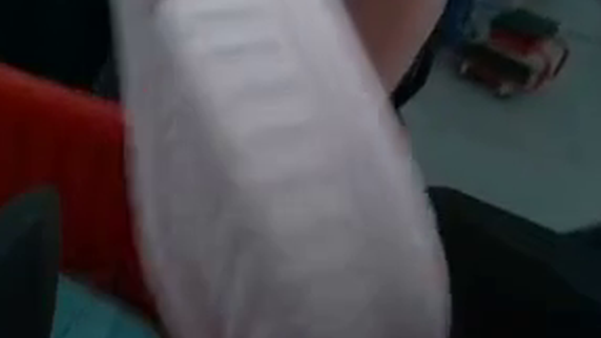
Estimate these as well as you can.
How far into the scene is the point at x=499, y=26, counting from the camera? No need to be exact. 4005mm.
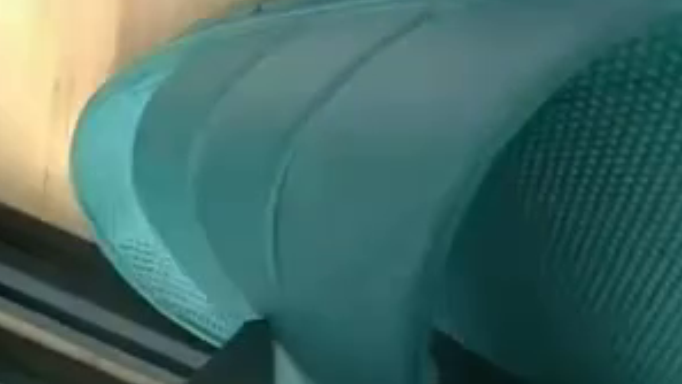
How far into the scene is the point at x=380, y=352, counting from the camera? No need to be exact. 90mm.
